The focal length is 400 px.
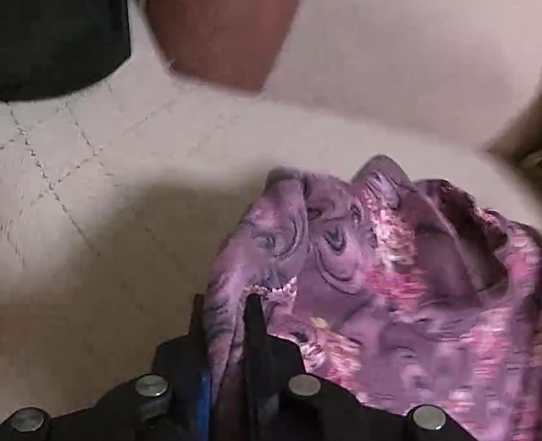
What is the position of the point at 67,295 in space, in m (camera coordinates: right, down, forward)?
(-0.091, 0.035, 0.165)

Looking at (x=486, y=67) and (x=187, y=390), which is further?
(x=486, y=67)

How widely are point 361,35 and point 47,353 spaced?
0.954ft

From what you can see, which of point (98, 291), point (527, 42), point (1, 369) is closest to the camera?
point (1, 369)

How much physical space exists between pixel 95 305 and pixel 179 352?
0.093 metres

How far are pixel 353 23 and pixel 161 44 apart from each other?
0.144 metres

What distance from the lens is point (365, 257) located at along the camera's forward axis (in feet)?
0.600

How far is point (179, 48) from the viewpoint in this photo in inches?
10.63

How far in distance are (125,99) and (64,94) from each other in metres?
0.039

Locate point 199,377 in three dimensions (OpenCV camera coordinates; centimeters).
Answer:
(-1.6, 3.6, 8.7)

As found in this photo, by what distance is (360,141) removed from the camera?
0.326 metres

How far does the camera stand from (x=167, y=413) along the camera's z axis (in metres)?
0.076

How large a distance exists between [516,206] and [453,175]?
4.23 inches

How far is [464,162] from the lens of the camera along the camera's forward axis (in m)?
0.388

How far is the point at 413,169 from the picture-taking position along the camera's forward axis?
0.340 meters

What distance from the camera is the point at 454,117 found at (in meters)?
0.366

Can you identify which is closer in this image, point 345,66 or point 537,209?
point 345,66

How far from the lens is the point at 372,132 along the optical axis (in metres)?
0.342

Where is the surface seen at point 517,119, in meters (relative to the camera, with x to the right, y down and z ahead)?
(0.279, -0.107, 0.382)

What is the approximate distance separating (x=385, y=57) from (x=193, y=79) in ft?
0.508

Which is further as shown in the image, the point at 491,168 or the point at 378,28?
the point at 491,168

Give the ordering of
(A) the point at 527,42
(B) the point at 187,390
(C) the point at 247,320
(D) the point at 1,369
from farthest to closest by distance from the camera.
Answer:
1. (A) the point at 527,42
2. (D) the point at 1,369
3. (C) the point at 247,320
4. (B) the point at 187,390

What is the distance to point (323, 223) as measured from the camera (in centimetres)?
17.3
